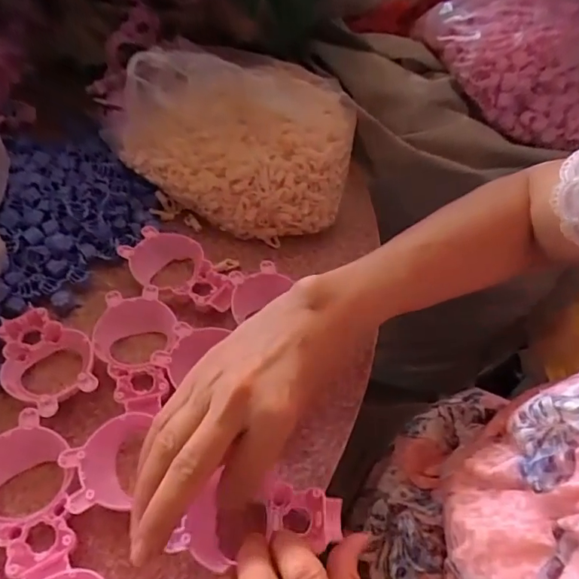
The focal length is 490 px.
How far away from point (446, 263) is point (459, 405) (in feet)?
0.460

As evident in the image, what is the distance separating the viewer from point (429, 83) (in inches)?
21.90

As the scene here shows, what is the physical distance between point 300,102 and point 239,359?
0.913 ft

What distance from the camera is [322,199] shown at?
45.2 centimetres

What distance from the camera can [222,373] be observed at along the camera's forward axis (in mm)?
265

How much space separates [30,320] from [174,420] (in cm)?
18.9

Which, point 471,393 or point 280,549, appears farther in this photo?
point 471,393

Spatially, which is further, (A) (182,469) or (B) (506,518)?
(B) (506,518)

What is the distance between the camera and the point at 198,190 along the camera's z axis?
448 mm

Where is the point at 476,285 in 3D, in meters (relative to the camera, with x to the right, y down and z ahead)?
(0.142, -0.003, 0.368)

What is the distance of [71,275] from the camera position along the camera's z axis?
414 mm

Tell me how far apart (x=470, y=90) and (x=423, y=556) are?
0.466 m

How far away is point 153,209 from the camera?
477 mm

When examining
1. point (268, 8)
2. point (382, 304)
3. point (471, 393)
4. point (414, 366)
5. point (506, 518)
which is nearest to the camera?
point (506, 518)

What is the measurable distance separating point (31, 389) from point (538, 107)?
1.828 ft

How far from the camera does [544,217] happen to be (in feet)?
1.156

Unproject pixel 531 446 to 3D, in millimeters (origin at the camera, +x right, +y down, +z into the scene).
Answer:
(136, 88, 273)

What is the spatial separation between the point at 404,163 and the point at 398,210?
0.074 m

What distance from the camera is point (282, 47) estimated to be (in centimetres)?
61.8

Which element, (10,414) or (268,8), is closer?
(10,414)

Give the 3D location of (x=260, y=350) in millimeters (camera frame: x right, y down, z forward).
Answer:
(-16, 34, 274)

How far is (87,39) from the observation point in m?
0.603

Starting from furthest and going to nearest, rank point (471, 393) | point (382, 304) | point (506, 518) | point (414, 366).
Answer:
point (414, 366) → point (471, 393) → point (382, 304) → point (506, 518)
